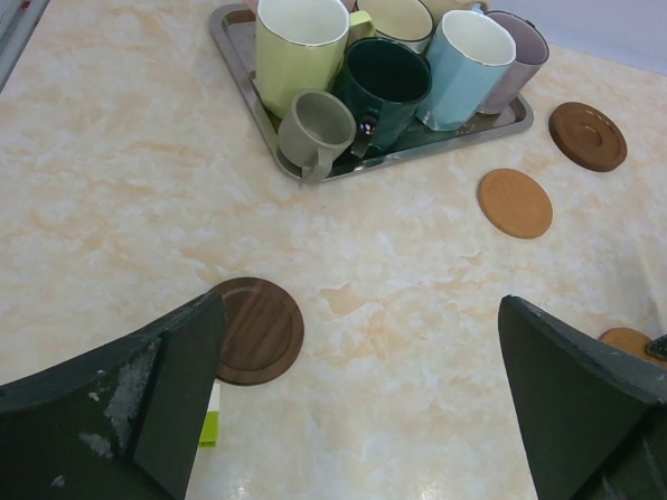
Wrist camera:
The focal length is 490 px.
> Depth estimate for the point at (20, 245), please.
~39 cm.
> The point at (575, 77) is how far from the dark coaster @ (259, 329)?
~59 cm.
> Find the distance between the point at (303, 135) and the point at (132, 52).
~23 cm.
> What's the camera's distance to the point at (575, 77)?
~68 cm.
